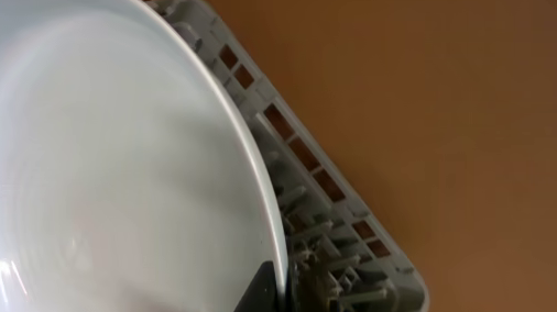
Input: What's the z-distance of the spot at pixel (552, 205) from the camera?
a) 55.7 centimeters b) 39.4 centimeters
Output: b
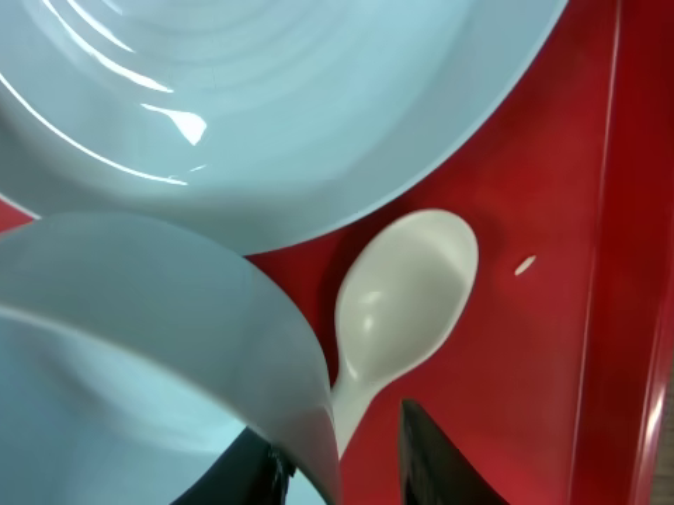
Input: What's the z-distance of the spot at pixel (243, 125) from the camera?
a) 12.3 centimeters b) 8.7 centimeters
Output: a
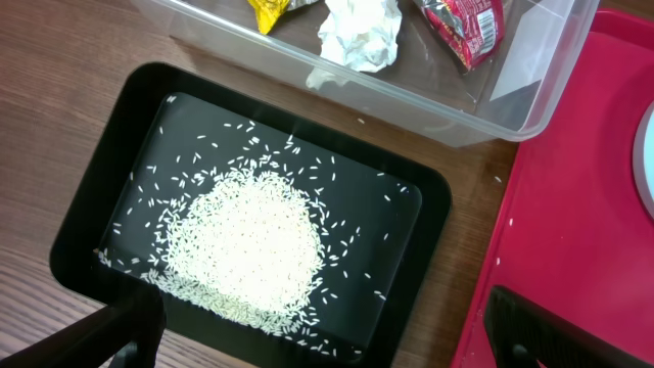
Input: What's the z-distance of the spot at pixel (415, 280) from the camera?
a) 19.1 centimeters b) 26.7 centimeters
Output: b
